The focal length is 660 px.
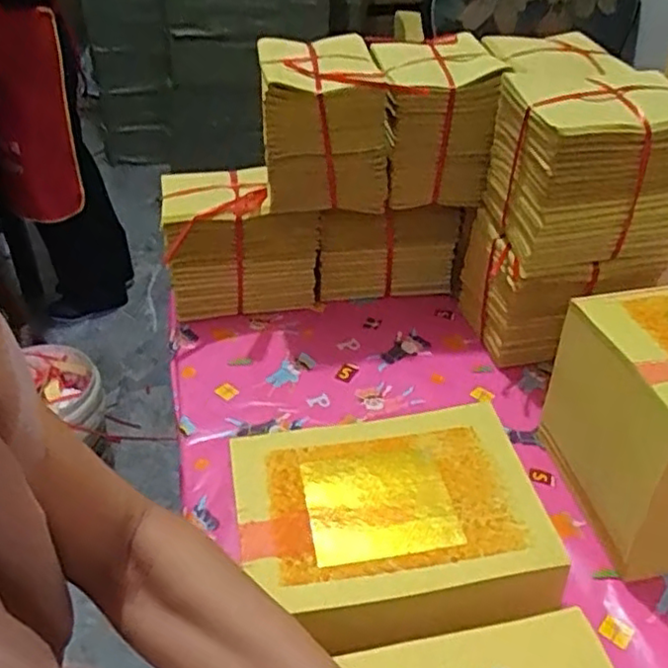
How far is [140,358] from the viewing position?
1.825 meters

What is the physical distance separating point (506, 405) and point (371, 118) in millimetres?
309

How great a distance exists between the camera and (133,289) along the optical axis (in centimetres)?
201.7

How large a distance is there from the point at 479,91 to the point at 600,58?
0.139m

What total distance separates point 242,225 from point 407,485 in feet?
1.089

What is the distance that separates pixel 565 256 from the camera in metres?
0.610

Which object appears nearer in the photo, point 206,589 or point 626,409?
point 206,589

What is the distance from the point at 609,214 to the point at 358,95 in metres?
0.252

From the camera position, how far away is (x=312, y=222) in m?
0.721

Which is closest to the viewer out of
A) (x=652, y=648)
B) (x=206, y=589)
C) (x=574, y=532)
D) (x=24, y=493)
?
(x=24, y=493)

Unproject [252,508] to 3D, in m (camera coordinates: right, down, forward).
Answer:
(-0.061, 0.130, 0.493)

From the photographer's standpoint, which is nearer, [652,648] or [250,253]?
[652,648]

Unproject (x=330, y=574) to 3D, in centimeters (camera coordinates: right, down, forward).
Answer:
(-0.2, 16.4, 45.2)

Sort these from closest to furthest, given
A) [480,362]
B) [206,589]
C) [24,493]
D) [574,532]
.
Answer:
[24,493] → [206,589] → [574,532] → [480,362]

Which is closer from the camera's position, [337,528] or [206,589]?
[206,589]

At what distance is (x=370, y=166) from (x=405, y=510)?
330 mm

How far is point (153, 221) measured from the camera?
9.024 ft

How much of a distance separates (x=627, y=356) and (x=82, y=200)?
1550mm

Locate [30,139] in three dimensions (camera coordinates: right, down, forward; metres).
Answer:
(-0.735, -0.470, 1.604)

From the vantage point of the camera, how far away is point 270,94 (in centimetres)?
62.5

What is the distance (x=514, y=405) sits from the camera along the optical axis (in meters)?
0.658

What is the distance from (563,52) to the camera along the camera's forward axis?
691 millimetres

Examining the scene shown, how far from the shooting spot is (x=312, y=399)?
26.13 inches
